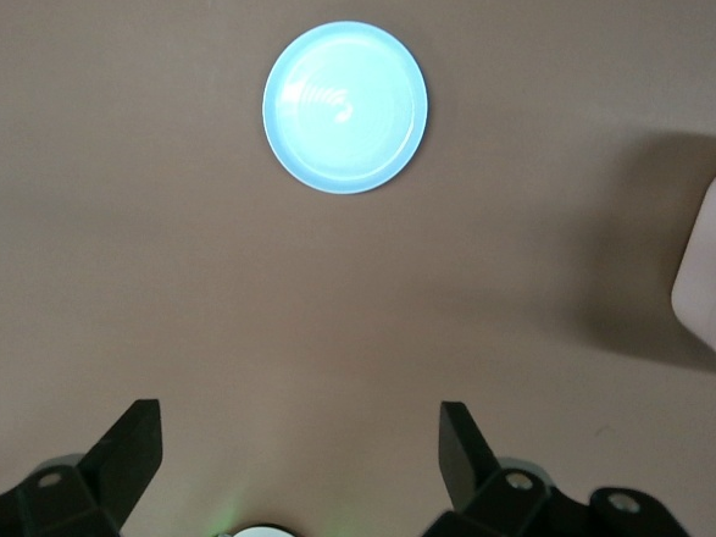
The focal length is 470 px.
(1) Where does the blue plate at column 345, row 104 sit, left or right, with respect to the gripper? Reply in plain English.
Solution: Right.
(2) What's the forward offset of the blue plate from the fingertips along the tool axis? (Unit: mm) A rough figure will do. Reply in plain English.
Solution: 389 millimeters more.
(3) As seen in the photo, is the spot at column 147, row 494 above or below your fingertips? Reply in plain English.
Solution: The spot at column 147, row 494 appears below the fingertips in the photo.
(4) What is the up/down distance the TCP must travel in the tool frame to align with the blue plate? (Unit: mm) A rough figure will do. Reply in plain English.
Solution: That's 193 millimeters up, gripper frame.
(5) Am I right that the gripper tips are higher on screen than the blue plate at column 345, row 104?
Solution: No.
